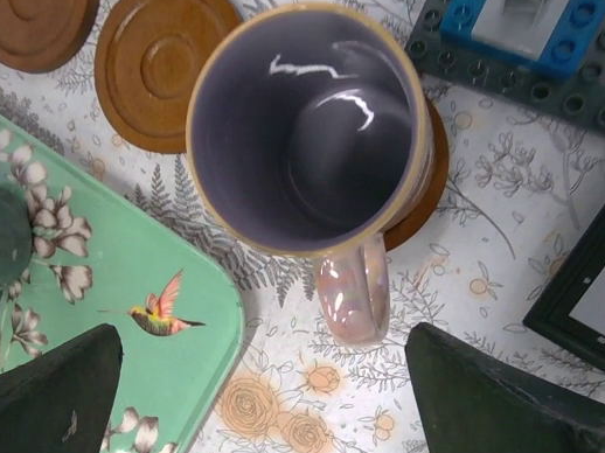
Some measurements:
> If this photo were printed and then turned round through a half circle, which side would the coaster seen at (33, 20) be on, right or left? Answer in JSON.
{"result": "right"}
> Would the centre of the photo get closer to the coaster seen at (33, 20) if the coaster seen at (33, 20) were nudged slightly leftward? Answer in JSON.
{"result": "no"}
